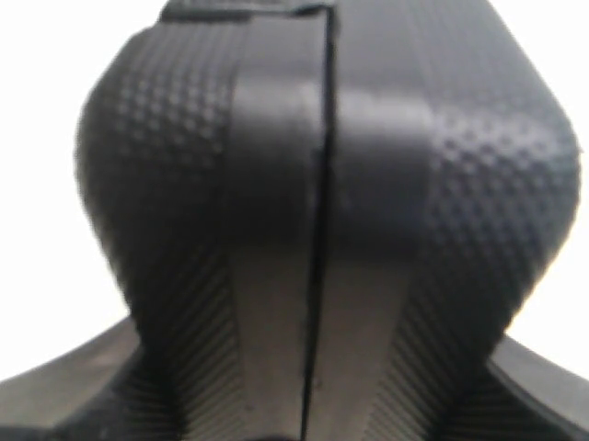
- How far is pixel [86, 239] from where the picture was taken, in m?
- 0.272m
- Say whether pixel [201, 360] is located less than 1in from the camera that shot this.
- no
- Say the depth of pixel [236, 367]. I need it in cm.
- 6.8cm
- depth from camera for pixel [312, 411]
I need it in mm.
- 73mm
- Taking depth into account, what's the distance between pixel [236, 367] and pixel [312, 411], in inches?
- 0.6in
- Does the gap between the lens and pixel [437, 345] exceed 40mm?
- yes
